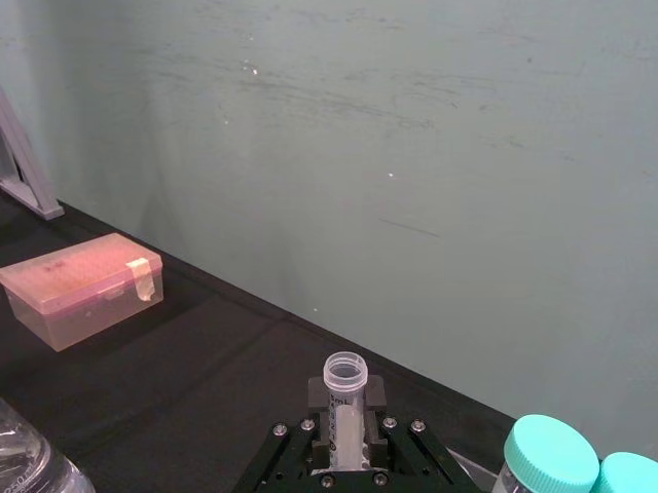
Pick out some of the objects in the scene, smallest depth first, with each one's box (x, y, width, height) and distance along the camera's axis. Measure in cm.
- bottle with turquoise cap: [492, 415, 107, 78]; 16.3 cm
- pink pipette tip box: [0, 233, 163, 118]; 34.3 cm

